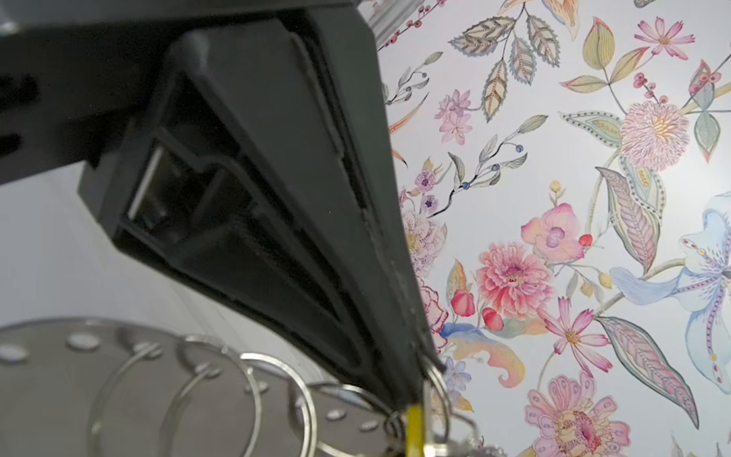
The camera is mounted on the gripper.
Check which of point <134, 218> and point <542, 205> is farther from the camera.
point <542, 205>
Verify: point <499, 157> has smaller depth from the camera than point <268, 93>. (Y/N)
N
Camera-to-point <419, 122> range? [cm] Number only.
82.2
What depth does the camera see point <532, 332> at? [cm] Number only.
66.5
